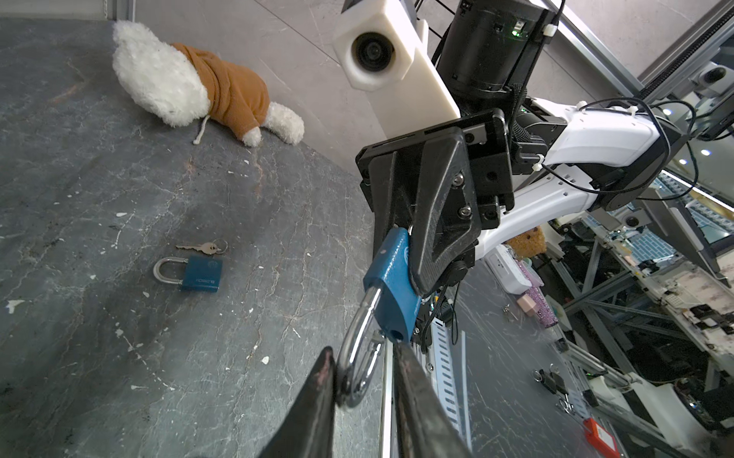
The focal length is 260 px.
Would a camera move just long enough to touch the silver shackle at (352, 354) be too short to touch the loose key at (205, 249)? yes
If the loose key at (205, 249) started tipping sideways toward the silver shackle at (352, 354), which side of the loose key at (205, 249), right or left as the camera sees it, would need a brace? right
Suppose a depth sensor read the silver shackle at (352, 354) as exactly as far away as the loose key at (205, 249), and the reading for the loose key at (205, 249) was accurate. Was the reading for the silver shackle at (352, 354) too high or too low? too high
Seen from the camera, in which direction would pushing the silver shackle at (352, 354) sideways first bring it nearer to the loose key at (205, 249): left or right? left
